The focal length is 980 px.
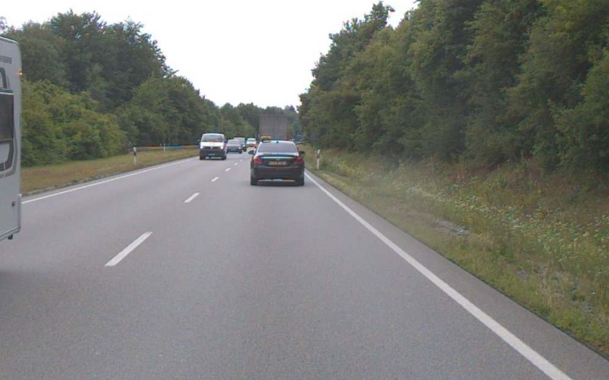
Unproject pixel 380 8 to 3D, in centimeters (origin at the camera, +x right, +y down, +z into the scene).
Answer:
(610, -1391, 7883)

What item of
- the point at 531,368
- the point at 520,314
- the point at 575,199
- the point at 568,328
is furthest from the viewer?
the point at 575,199

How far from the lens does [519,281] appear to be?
1052 cm

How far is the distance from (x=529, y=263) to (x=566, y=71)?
10.4m

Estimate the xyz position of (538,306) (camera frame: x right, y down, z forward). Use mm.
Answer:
(2179, 1031, 9285)

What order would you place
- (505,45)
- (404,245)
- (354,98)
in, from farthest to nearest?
(354,98), (505,45), (404,245)

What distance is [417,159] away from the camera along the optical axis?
145 feet

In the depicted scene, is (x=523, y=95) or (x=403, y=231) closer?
(x=403, y=231)

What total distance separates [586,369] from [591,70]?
48.5ft

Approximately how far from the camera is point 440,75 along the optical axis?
36311 millimetres

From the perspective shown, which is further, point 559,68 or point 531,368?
point 559,68

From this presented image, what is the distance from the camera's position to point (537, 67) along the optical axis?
25135mm

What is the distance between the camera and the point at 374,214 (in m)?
21.0

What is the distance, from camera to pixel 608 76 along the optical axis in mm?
19407

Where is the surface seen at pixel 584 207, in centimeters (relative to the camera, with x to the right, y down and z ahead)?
(579, 33, 2053)

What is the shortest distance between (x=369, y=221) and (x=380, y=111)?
119ft

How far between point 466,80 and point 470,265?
20.6 m

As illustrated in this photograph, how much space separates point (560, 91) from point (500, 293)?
51.5ft

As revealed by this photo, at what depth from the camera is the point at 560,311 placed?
8810 mm

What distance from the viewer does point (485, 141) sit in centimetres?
3127

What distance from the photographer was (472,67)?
118ft

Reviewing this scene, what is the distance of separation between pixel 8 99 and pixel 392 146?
3849cm

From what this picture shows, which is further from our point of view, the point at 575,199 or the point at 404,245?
the point at 575,199
